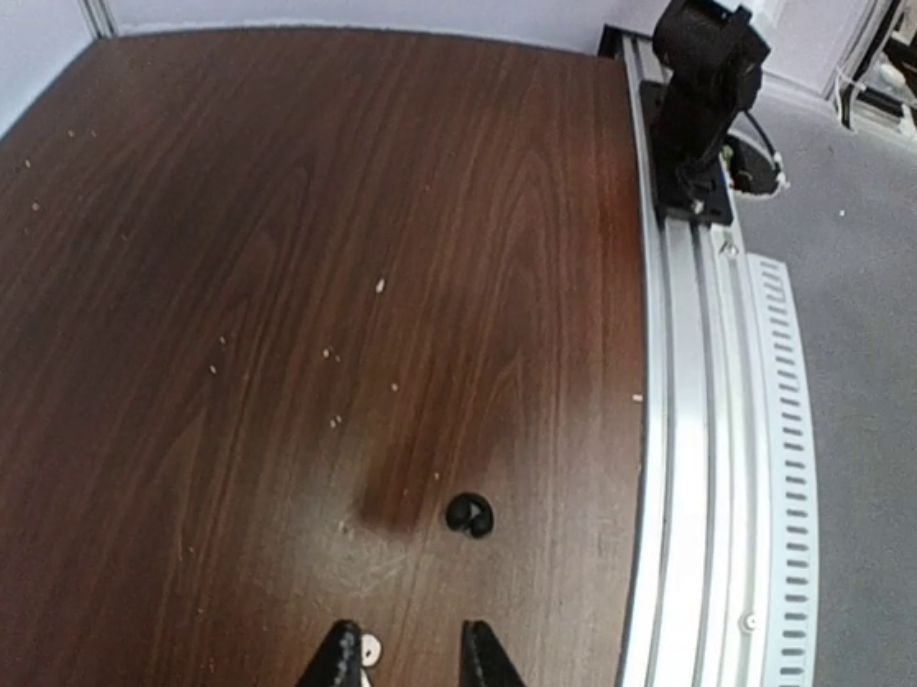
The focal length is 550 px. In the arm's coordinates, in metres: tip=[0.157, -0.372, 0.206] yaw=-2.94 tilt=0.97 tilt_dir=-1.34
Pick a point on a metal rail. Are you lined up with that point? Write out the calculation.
Metal rail: pixel (687, 441)
Going straight down, the gripper lands at: (423, 656)
Offset right in the image ≈ 0.165 m
Offset up in the image ≈ 0.117 m
Image right, in the arm's axes = (cos(yaw), sin(yaw)) = (cos(-2.94), sin(-2.94)) = (-0.980, -0.200)
Image up, in the arm's axes = (-sin(yaw), cos(yaw)) = (0.200, -0.980)
Move = offset right * image right + offset up * image up = 0.165 * (-0.980, -0.200) + 0.117 * (0.200, -0.980) = (-0.138, -0.148) m
New position = tip + move = (0.157, -0.372) + (-0.138, -0.148) = (0.019, -0.520) m
Length of the move = sqrt((-0.138)^2 + (-0.148)^2) = 0.202 m
Lined up (within 0.02 m)? 0.202 >= 0.02, so no
